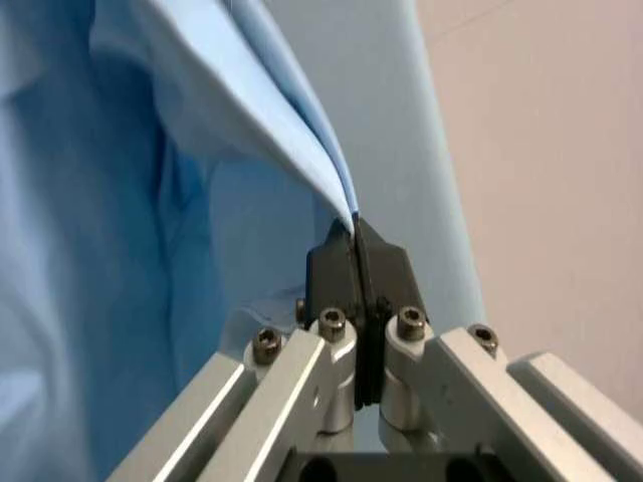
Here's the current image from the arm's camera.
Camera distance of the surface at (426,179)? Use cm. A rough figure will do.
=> 56
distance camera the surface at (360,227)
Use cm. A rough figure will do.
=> 13
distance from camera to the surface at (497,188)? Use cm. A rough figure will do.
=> 64
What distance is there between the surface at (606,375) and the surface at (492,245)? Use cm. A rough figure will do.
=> 26
